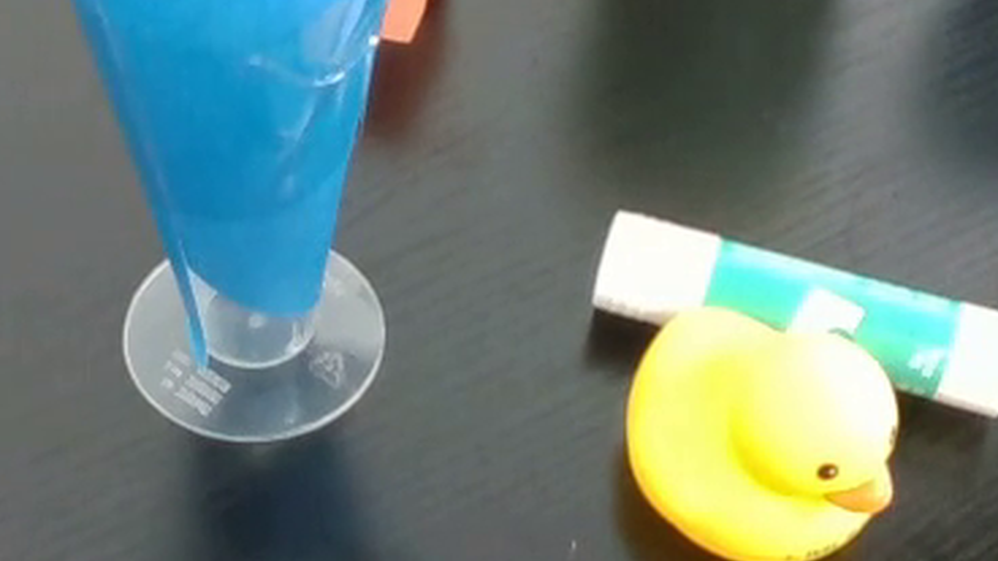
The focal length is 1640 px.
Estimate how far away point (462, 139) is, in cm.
37.9
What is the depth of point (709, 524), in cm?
30.5
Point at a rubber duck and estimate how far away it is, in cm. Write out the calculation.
Location: (766, 429)
Edges: (626, 414), (889, 470)
Size in the image = sqrt((889 - 626)^2 + (470 - 414)^2) = 269 px
Actual size ≈ 5.1 cm
Depth = focal length * actual size / size in the image = 1640 * 5.1 / 269 = 31.1 cm
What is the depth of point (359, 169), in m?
0.371
